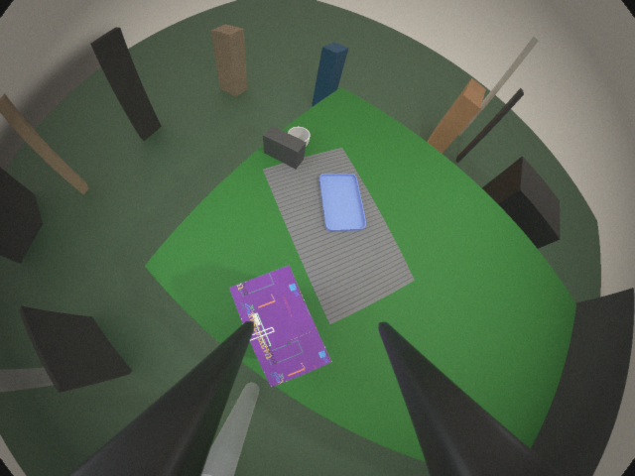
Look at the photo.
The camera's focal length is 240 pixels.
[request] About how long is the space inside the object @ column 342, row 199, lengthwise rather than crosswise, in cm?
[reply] About 15.7cm
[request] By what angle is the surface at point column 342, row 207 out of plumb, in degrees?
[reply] About 90°
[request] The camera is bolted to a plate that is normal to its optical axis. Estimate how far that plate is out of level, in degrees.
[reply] About 21°
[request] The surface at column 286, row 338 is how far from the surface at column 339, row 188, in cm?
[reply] About 42.6cm
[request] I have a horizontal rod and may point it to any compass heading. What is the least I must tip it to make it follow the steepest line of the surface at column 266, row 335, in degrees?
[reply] About 0°
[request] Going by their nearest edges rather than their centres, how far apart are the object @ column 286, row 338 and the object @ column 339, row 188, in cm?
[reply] About 16.3cm
